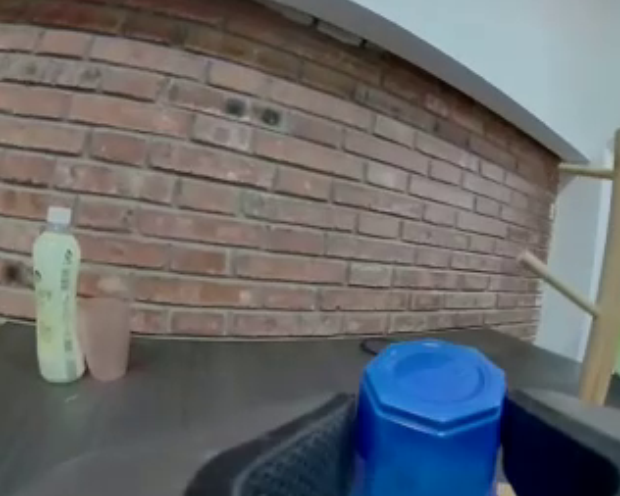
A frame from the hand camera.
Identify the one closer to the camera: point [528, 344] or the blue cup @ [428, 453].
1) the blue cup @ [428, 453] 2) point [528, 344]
1)
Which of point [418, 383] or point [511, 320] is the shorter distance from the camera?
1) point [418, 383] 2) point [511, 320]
1)
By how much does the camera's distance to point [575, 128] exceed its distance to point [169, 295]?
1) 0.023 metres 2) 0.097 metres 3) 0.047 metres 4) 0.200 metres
2)
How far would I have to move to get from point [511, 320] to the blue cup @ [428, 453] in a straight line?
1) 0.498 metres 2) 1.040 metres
2)
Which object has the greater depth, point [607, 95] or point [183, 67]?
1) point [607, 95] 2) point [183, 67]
1)
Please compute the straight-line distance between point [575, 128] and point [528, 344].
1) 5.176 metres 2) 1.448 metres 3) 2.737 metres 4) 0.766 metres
4)
